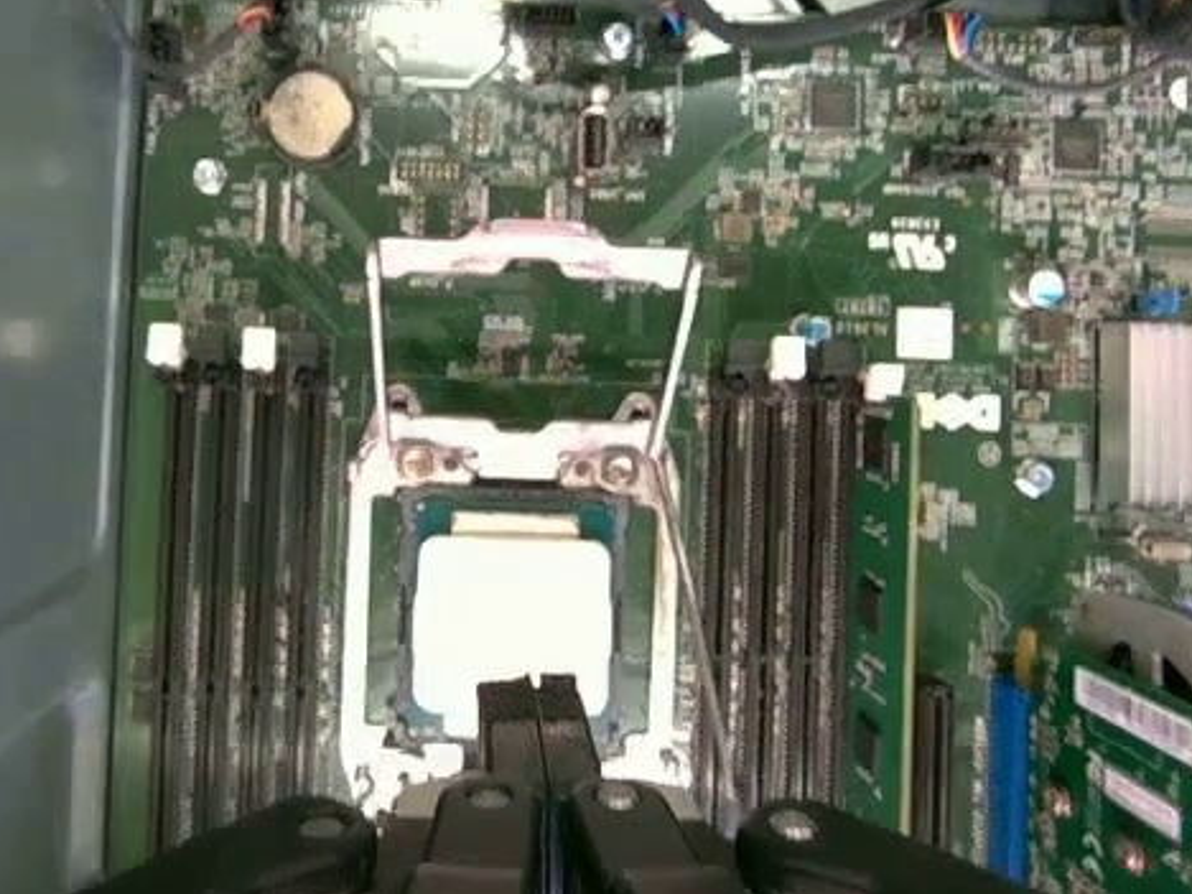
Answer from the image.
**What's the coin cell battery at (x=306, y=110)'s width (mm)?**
22 millimetres.

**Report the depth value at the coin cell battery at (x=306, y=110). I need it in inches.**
9.1 inches.

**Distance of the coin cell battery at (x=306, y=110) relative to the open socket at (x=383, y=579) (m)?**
0.109 metres.

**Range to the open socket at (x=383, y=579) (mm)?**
231 millimetres.

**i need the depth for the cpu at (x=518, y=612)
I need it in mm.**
223 millimetres.

